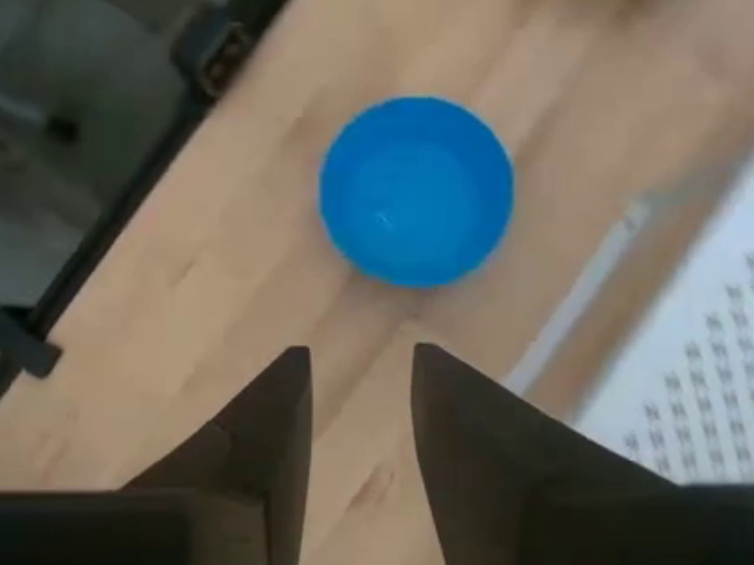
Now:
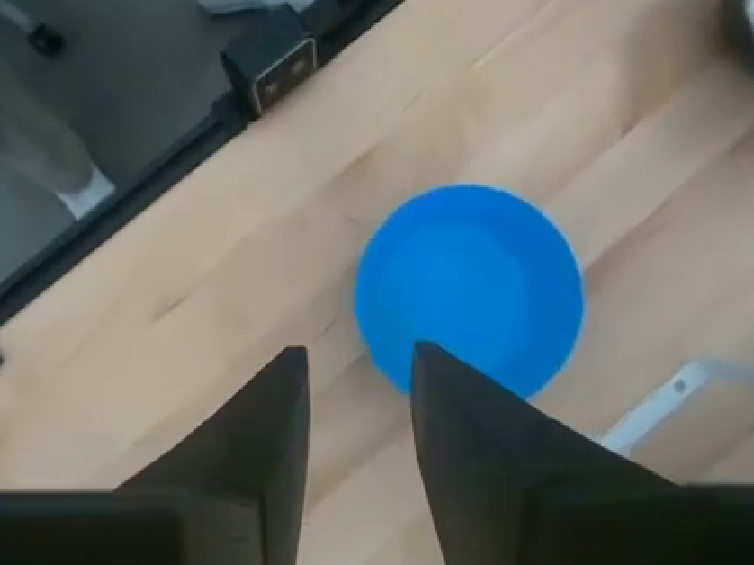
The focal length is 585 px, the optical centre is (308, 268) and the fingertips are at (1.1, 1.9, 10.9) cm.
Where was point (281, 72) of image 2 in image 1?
[220, 56]
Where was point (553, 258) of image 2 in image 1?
[479, 143]
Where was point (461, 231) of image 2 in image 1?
[403, 143]
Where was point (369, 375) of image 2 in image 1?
[359, 287]
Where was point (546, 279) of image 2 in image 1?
[479, 164]
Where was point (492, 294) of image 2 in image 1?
[441, 190]
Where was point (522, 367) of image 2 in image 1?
[475, 243]
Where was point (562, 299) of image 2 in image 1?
[494, 176]
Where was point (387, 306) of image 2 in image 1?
[356, 223]
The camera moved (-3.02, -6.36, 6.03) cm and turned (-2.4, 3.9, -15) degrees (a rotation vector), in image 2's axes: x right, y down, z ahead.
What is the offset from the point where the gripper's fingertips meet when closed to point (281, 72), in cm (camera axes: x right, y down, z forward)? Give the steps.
Match in image 1: (220, 56)
Lens distortion: small
Without the rotation = (220, 56) rotated by (2.4, -3.9, 15) degrees = (240, 5)
Shift in y = 5 - 72 = -67 px
Pixels from centre = 5 - 268 = -263 px
Depth = (focal length * move down - pixels from centre * move ahead) / shift = (585 * (-6.36) - (-263) * 6.03) / (-67) = (-3720.6 - (-1585.89)) / (-67) = -2134.71 / (-67) = 31.9 cm
Right of the camera = (x - centre x) * depth / focal length = (281 - 308) * 31.9 / 585 = -1.5 cm
Down from the camera = (y - centre y) * depth / focal length = (72 - 268) * 31.9 / 585 = -10.7 cm
From the fingertips = (right, down, depth) - fingertips = (-1.5, -10.7, 31.9) - (1.1, 1.9, 10.9) = (-2.6, -12.6, 21.0) cm
If I closed now, would that point be between the fingertips? no
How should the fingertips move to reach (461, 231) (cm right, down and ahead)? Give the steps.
Match in image 1: (403, 143)
Lens distortion: small
Without the rotation = (403, 143) rotated by (2.4, -3.9, 15) degrees = (396, 143)
Shift in y = 143 - 231 = -88 px
Pixels from centre = 143 - 268 = -125 px
Depth = (focal length * move down - pixels from centre * move ahead) / shift = (585 * (-6.36) - (-125) * 6.03) / (-88) = (-3720.6 - (-753.75)) / (-88) = -2966.85 / (-88) = 33.7 cm
Right of the camera = (x - centre x) * depth / focal length = (461 - 308) * 33.7 / 585 = 8.8 cm
Down from the camera = (y - centre y) * depth / focal length = (231 - 268) * 33.7 / 585 = -2.1 cm
From the fingertips = (right, down, depth) - fingertips = (8.8, -2.1, 33.7) - (1.1, 1.9, 10.9) = (7.7, -4.0, 22.8) cm
If I closed now, would that point be between the fingertips? no
